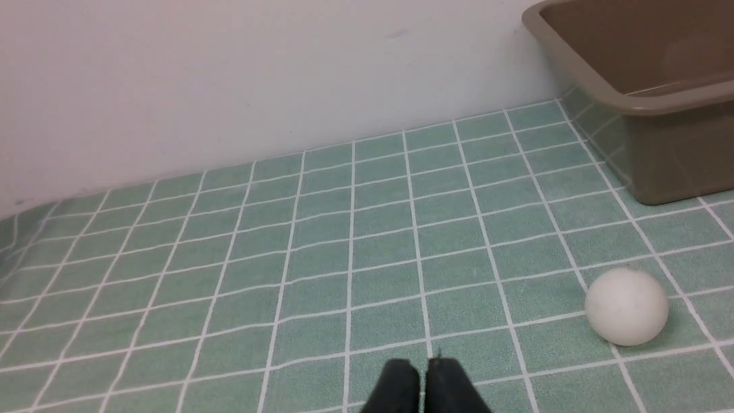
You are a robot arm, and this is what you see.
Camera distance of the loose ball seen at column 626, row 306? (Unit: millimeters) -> about 303 mm
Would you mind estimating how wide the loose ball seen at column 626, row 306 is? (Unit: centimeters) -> about 4.0 cm
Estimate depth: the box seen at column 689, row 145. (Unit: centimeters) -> about 36.8 cm
